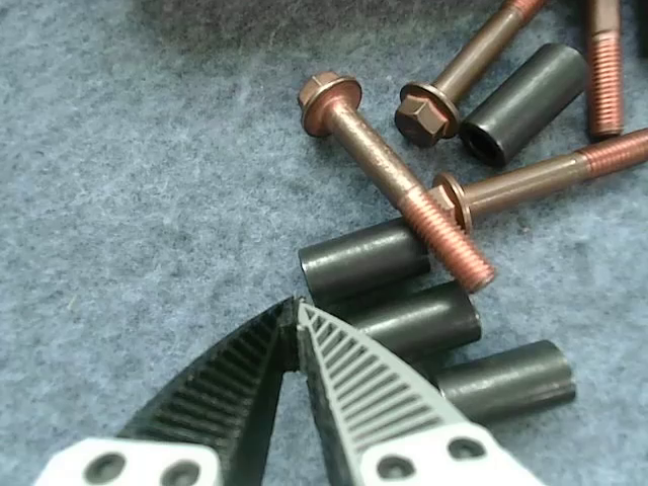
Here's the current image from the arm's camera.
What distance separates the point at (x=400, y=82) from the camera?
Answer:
The depth is 14.2 centimetres.
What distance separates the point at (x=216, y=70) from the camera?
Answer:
The depth is 14.5 centimetres.
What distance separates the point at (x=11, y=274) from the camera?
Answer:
The depth is 14.0 centimetres.
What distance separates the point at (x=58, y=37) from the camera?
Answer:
The depth is 14.8 centimetres.
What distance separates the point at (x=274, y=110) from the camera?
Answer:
The depth is 14.3 centimetres.
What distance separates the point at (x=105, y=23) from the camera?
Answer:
The depth is 14.8 centimetres.
